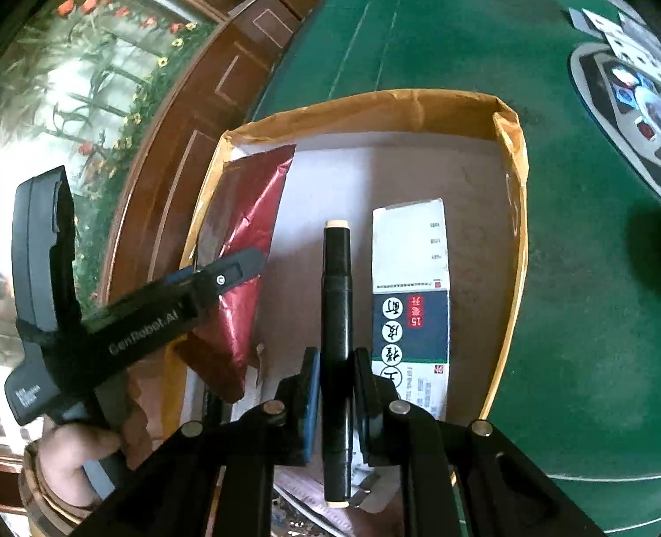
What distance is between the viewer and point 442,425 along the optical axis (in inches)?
2.80

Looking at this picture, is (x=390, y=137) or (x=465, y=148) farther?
(x=390, y=137)

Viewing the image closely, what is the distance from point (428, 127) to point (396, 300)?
0.102 m

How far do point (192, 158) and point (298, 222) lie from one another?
33.32 inches

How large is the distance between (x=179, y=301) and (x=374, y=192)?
12.5 cm

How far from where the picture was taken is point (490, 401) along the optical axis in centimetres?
7.5

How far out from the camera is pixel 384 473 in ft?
0.332

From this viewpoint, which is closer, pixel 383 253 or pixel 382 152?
pixel 383 253

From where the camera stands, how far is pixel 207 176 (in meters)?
0.199

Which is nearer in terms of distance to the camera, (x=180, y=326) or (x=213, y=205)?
(x=180, y=326)

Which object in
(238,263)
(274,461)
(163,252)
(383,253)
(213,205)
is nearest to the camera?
(274,461)

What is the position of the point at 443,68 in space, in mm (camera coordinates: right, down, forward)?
(89, -162, 159)

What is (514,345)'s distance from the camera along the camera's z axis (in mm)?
109

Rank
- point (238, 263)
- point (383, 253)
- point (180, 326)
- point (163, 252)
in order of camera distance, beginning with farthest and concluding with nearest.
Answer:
point (163, 252) > point (238, 263) > point (383, 253) > point (180, 326)

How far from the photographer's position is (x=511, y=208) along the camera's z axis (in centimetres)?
8.9

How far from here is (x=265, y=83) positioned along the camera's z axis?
0.266m

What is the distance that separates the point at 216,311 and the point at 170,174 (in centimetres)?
82.3

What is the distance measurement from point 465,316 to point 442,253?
0.042 metres

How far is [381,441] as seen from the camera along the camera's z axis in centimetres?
6.7

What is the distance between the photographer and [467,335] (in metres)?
0.119

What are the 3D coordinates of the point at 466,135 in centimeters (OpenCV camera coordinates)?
(7.5, -7.6, 12.5)

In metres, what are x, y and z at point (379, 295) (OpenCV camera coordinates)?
(0.021, 0.011, 0.113)
